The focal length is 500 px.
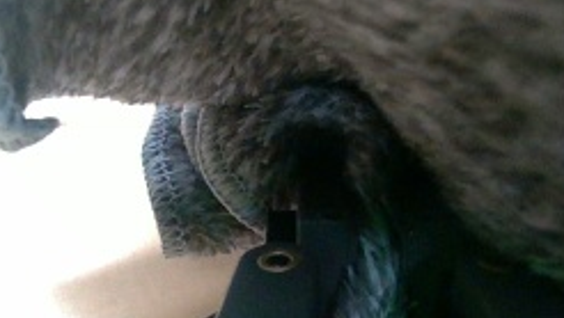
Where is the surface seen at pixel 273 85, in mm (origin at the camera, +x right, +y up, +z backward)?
(-1, 14, -100)

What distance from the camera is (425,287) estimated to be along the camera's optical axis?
81 mm

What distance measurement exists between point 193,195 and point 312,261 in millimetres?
73

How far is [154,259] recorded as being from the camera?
0.513ft

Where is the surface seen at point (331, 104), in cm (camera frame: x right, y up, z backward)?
(1.0, 1.1, -9.8)

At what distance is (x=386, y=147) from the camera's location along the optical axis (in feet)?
0.302

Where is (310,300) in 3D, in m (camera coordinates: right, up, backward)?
(0.004, -0.020, -0.067)

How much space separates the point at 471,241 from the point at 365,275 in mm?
19

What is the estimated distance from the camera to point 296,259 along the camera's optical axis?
0.077 m

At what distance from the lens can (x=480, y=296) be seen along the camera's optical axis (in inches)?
2.59

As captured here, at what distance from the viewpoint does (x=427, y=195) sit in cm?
8.8

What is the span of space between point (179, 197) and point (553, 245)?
10.3cm

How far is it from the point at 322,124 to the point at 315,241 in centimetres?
2.5

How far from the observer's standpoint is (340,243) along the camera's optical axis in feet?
0.277

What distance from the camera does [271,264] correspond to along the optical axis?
7.9 cm

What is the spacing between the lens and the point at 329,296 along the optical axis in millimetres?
84
